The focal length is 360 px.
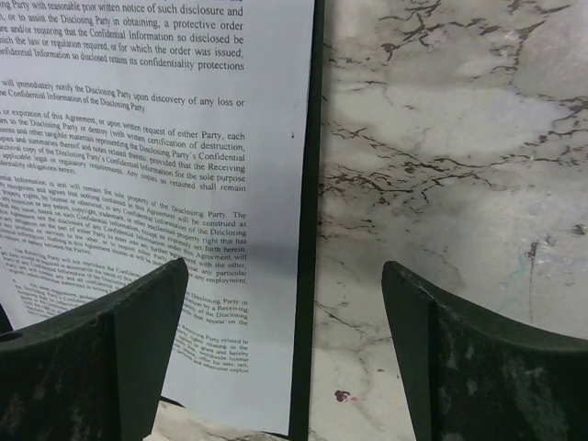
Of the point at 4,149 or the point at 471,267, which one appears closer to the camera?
the point at 471,267

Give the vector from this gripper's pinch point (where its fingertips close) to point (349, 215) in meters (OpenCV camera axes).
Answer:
(0.028, -0.023, 0.004)

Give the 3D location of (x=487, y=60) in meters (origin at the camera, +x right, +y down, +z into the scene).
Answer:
(0.063, -0.054, 0.118)

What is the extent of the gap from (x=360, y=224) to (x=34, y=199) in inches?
6.81

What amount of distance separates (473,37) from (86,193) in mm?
183

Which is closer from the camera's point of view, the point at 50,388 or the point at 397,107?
the point at 50,388

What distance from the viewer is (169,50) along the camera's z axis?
0.14 m

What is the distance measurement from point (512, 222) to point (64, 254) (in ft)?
0.74

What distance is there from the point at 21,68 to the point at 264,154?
0.400ft

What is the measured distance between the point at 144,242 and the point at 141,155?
0.149 ft

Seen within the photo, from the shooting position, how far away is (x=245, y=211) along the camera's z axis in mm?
165

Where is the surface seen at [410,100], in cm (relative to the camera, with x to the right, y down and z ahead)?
(4.1, -4.4, 12.9)

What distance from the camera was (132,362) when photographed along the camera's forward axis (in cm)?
10.1

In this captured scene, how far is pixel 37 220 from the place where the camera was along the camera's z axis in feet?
0.64

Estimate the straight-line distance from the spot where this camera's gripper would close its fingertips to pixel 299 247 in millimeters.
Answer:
20

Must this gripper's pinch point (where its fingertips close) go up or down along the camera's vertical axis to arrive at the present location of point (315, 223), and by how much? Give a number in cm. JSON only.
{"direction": "up", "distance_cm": 1.9}

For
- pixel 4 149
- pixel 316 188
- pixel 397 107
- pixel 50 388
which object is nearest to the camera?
pixel 50 388

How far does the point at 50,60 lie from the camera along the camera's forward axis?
160mm

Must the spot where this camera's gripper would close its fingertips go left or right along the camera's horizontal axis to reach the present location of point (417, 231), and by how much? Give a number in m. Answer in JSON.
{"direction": "right", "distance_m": 0.055}

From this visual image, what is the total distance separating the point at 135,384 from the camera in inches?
4.07

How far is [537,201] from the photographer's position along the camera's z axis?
0.13m

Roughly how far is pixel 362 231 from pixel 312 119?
0.168 feet

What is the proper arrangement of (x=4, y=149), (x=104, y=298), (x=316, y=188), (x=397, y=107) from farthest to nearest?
(x=4, y=149)
(x=316, y=188)
(x=397, y=107)
(x=104, y=298)

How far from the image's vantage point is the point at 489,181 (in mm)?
132

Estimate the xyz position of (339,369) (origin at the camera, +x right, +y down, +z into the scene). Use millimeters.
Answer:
(22, 77, 189)

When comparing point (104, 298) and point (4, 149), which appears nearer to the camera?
point (104, 298)

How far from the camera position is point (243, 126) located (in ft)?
0.49
